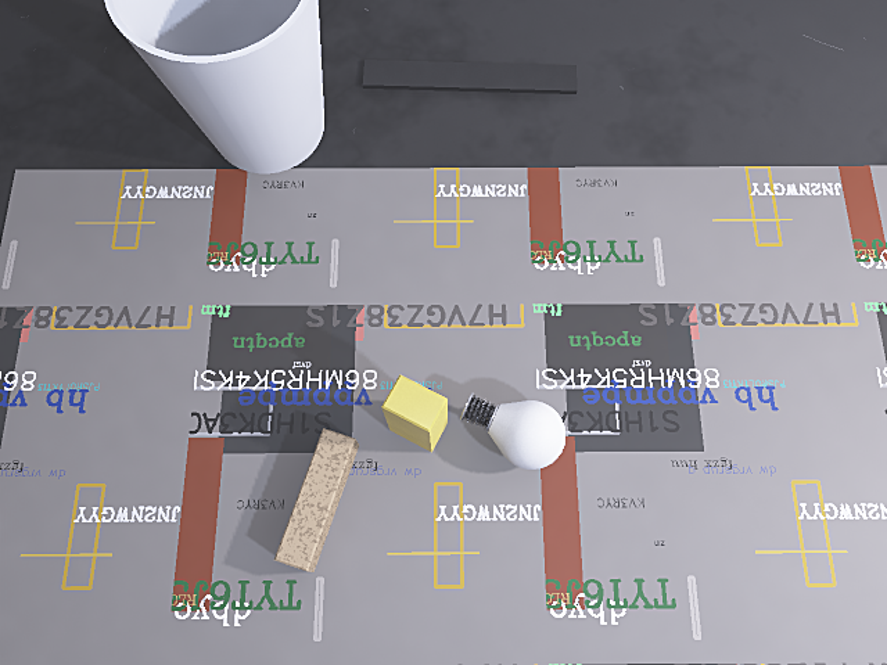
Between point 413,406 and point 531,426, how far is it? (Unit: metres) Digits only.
0.055
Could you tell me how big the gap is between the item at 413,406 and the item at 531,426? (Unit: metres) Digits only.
0.006
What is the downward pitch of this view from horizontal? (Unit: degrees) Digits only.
72
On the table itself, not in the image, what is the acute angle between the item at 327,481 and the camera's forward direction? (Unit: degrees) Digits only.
18
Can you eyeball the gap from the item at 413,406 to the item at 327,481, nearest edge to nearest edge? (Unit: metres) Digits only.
0.016
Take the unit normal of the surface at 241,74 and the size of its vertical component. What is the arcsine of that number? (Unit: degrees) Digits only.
7
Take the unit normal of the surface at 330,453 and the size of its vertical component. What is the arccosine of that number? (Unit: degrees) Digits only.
0
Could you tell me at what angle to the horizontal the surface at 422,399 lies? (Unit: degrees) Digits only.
0
